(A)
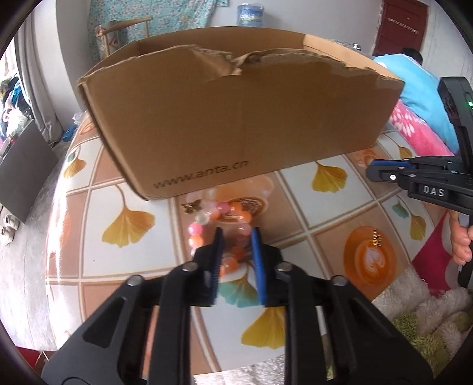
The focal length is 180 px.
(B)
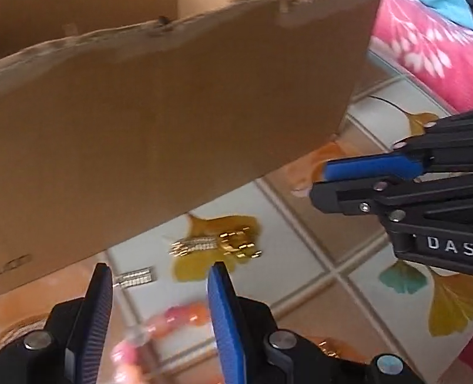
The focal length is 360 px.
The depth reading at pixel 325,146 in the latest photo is 10 inches.
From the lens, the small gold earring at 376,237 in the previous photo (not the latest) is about 5 inches away.
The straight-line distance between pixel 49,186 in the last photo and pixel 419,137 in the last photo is 7 inches.
